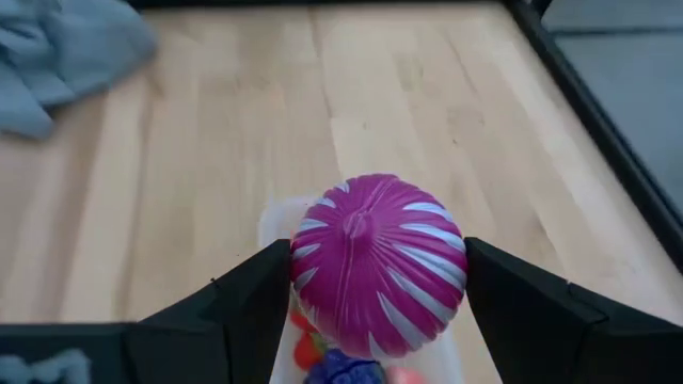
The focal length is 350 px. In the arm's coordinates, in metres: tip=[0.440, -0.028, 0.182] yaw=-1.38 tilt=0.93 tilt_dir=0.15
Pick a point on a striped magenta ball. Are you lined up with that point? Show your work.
Striped magenta ball: pixel (378, 264)
Where the gripper would land if lowered vertically: (375, 252)
Gap right in the image ~ -0.002 m
Gap up in the image ~ -0.011 m
Image right, in the arm's axes = (cos(yaw), sin(yaw)) = (cos(-1.38), sin(-1.38)) = (0.190, -0.982)
Image up, in the arm's axes = (-sin(yaw), cos(yaw)) = (0.982, 0.190)
Move = gap right * image right + gap up * image up = -0.002 * (0.190, -0.982) + (-0.011) * (0.982, 0.190) = (-0.011, 0.000) m
Goal = tip + move = (0.440, -0.028) + (-0.011, 0.000) = (0.429, -0.028) m
Distance to move = sqrt((-0.011)**2 + 0.000**2) = 0.011 m
Lined up (within 0.02 m)? 0.011 < 0.02, so yes
